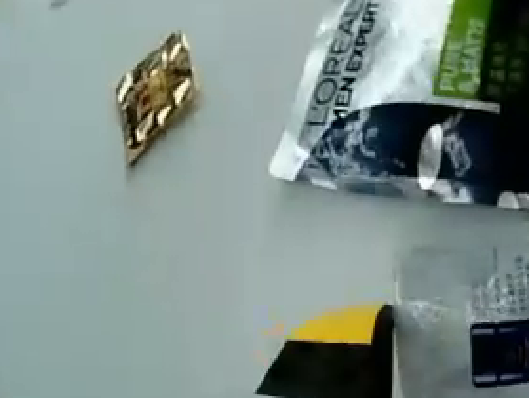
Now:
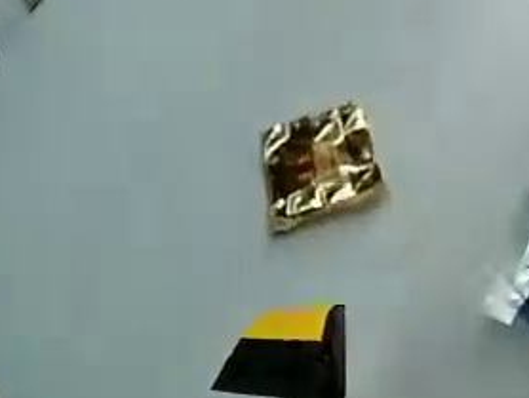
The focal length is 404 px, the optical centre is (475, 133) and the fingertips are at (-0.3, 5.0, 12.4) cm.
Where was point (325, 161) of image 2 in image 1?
[156, 89]
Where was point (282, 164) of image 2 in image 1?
[131, 105]
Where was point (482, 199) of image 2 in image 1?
[272, 75]
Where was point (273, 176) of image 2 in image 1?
[127, 117]
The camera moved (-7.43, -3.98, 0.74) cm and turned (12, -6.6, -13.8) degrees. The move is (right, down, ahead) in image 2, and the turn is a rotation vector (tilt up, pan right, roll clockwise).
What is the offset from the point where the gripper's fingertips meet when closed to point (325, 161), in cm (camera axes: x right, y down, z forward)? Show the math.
Same point in image 1: (156, 89)
Lens distortion: too large to triangulate
Depth: about 19.1 cm
Right of the camera: about -7.5 cm
Down from the camera: about 1.4 cm
From the fingertips = (right, down, depth) - fingertips = (-7.5, 1.4, 19.1) - (-0.3, 5.0, 12.4) = (-7.2, -3.6, 6.7) cm
Is that point where the fingertips would close? no
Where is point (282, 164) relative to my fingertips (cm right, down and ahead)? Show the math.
Same point in image 1: (131, 105)
Lens distortion: too large to triangulate
Depth: about 19.0 cm
Right of the camera: about -9.9 cm
Down from the camera: about 1.6 cm
From the fingertips = (right, down, depth) - fingertips = (-9.9, 1.6, 19.0) - (-0.3, 5.0, 12.4) = (-9.6, -3.4, 6.6) cm
Is that point where the fingertips would close? no
